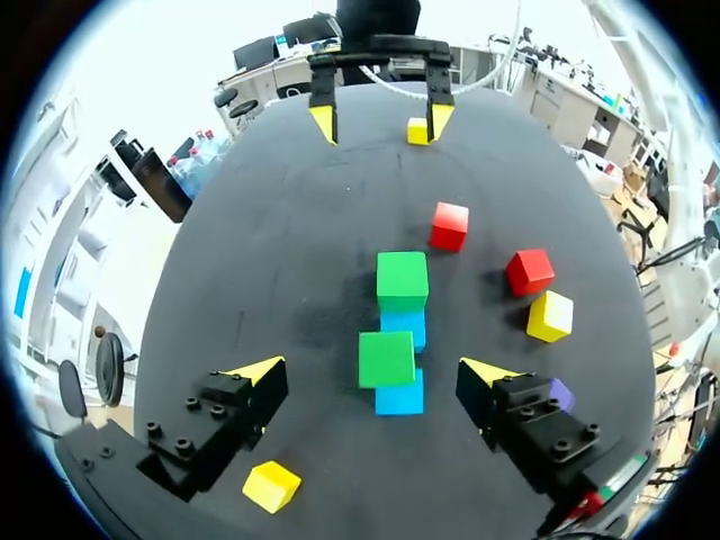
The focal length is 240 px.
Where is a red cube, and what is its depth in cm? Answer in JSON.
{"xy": [451, 218], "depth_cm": 19.6}
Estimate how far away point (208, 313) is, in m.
0.210
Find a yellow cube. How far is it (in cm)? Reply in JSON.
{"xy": [551, 312], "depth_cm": 14.5}
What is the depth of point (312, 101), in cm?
16.6
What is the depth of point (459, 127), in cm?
32.7
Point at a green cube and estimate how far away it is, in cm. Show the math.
Location: (386, 354)
Edges: (359, 360), (413, 358)
Apparent size = sqrt((413 - 359)**2 + (360 - 358)**2) = 54 px
True size ~ 2.9 cm
Depth = focal length * true size / apparent size = 240 * 2.9 / 54 = 12.9 cm
